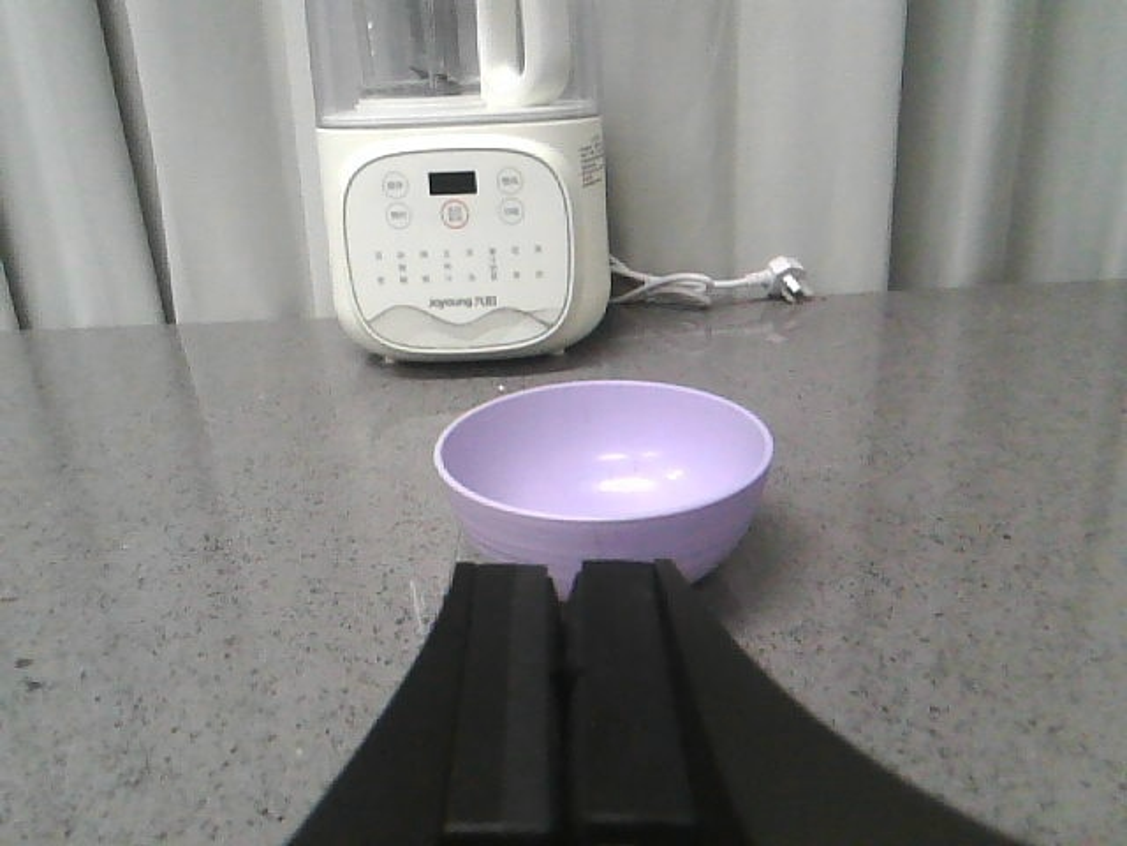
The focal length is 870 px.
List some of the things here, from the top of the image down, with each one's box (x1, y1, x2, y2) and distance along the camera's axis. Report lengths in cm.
white curtain: [0, 0, 1127, 328]; 72.4 cm
white blender: [306, 0, 609, 360]; 54.6 cm
purple bowl: [433, 381, 773, 596]; 39.4 cm

